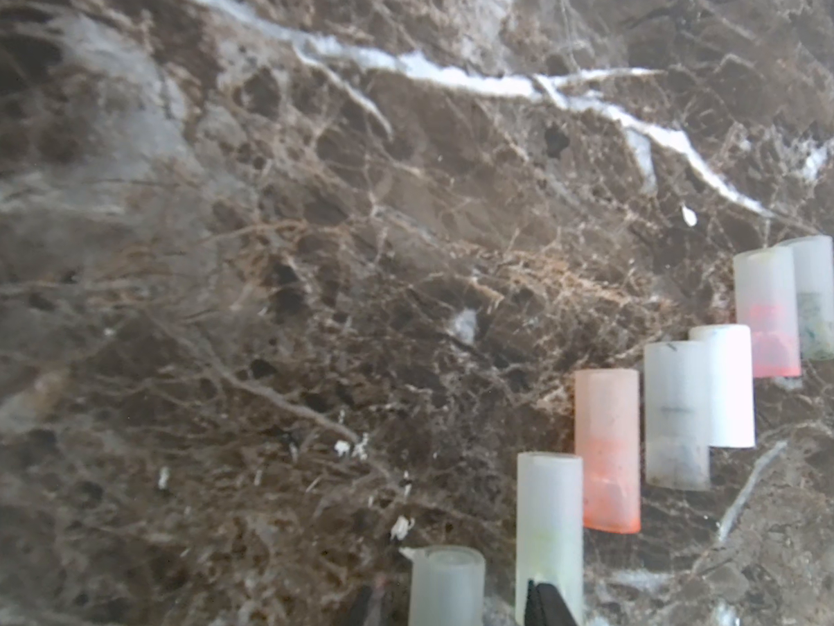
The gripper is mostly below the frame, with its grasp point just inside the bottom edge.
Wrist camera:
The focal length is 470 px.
Under 50 millimeters from my fingertips to the frosted translucent plastic pen cap near column 548, row 562? Reply YES or NO.
=> YES
